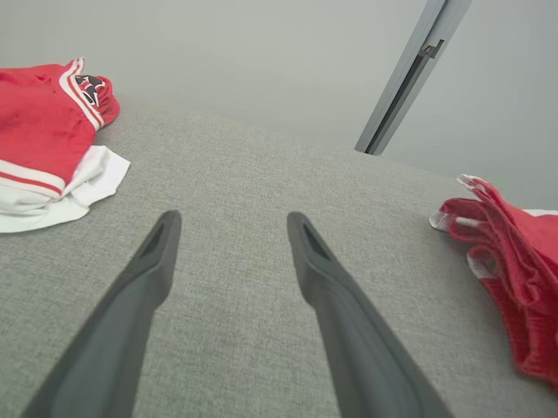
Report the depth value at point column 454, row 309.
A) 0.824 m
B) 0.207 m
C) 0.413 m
B
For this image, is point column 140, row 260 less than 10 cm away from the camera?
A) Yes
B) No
A
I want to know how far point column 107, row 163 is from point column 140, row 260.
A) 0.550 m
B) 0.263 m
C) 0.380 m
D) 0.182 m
D
